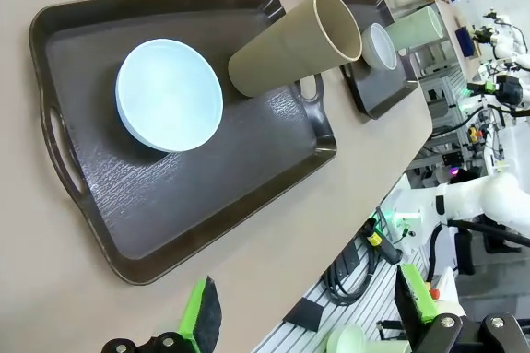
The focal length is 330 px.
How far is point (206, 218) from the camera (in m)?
0.366
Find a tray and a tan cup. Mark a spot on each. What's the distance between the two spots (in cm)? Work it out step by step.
Tray: pixel (154, 207), depth ≈ 32.2 cm
Tan cup: pixel (314, 40), depth ≈ 32.5 cm
Difference in the image plane ≈ 23.7 cm
Depth difference = 32.5 − 32.2 = 0.3 cm
Straight-line distance = √(difference in the image plane² + depth difference²) = √(23.7² + 0.3²) = 23.7 cm
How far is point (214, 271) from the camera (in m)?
0.363
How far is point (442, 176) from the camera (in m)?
2.906
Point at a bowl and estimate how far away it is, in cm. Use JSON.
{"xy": [380, 55], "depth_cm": 68.0}
